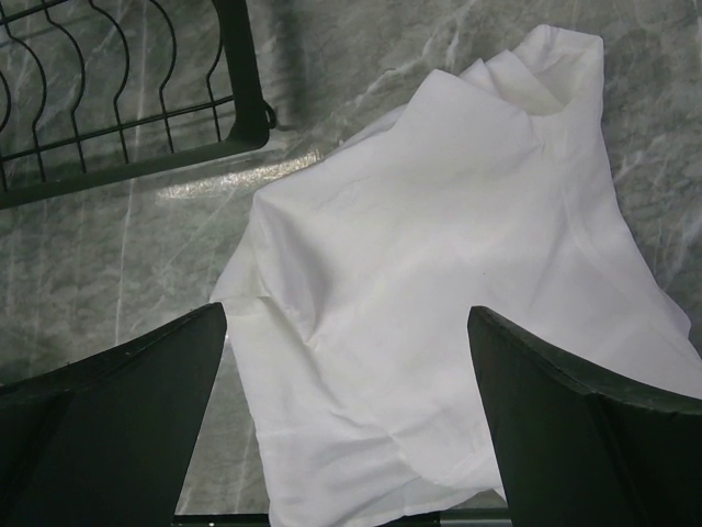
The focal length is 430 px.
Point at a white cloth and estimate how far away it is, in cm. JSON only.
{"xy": [476, 200], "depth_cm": 25.4}
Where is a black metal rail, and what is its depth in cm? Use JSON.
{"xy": [247, 136], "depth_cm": 28.9}
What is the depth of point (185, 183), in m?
0.318
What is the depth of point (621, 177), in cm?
26.6
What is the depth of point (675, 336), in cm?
23.5
